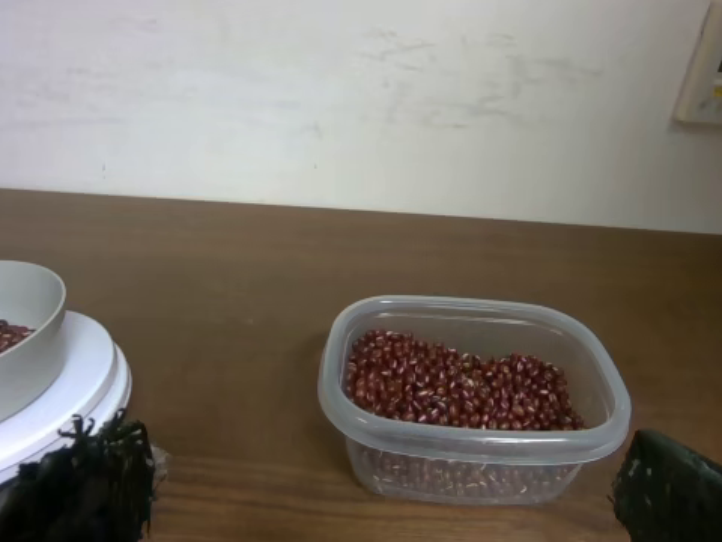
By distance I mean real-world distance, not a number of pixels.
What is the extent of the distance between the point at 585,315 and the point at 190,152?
0.490 metres

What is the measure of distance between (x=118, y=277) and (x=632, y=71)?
0.585 metres

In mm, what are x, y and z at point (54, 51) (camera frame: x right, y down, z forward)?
(-343, -246, 568)

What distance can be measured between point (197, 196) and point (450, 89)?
1.125ft

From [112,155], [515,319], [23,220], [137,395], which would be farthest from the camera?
[112,155]

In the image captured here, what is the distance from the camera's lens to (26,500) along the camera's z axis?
68 mm

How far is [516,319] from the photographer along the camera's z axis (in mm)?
310

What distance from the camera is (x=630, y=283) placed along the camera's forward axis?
19.48 inches

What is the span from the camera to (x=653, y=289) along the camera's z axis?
1.587 ft

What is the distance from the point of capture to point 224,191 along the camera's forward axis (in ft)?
2.088

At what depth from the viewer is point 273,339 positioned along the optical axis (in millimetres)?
399

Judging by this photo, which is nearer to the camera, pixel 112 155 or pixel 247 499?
pixel 247 499

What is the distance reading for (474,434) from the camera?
0.222 m

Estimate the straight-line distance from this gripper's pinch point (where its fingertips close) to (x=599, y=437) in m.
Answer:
0.173

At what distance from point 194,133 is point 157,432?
399 millimetres

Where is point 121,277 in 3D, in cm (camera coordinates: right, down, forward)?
(-22.5, 0.6, 47.3)

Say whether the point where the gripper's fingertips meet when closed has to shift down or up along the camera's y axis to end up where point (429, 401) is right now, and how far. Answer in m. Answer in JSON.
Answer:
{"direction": "down", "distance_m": 0.040}

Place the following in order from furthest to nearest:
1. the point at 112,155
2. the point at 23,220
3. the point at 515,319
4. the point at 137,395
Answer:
the point at 112,155
the point at 23,220
the point at 137,395
the point at 515,319

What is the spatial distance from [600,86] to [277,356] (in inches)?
18.29

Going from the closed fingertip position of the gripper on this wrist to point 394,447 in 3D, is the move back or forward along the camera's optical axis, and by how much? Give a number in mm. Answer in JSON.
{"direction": "forward", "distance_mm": 131}

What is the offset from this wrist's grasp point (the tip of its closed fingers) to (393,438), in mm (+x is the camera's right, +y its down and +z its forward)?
(9, 43, 131)

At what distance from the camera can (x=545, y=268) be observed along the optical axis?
1.689 ft

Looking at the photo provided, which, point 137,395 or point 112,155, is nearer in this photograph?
point 137,395

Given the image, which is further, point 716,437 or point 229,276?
point 229,276

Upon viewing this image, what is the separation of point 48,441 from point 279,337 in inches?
6.70

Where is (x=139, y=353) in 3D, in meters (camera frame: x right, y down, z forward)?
(-0.167, 0.062, 0.380)

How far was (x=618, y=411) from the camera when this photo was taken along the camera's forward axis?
234mm
